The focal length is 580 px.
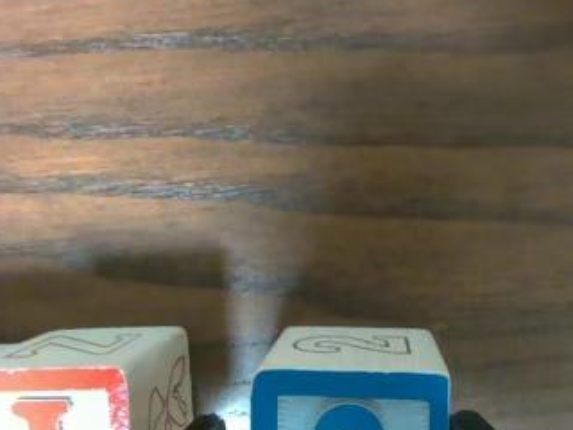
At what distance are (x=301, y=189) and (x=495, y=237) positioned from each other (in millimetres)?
39

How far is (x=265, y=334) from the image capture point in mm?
117

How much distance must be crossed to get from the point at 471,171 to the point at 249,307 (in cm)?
5.2

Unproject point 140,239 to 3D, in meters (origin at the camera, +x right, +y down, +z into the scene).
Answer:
(-0.029, 0.005, 0.121)

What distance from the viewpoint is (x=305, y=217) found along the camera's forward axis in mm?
116

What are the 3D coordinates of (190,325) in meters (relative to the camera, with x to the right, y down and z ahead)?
(-0.019, 0.023, 0.120)

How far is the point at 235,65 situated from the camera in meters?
0.12

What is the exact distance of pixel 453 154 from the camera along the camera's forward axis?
0.11 m

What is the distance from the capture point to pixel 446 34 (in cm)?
11.2

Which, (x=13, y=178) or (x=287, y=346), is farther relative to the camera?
(x=13, y=178)

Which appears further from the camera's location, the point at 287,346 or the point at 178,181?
the point at 178,181

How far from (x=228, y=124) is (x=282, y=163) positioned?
13 millimetres

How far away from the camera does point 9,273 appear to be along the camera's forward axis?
0.12m

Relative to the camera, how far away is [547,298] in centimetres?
10.9

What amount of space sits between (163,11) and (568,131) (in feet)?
0.27

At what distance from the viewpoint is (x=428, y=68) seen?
112mm

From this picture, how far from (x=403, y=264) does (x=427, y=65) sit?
0.127ft

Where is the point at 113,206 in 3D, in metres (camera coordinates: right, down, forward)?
(-0.035, -0.001, 0.122)

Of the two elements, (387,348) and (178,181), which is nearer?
(387,348)

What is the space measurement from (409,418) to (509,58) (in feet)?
0.23

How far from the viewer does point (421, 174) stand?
112mm
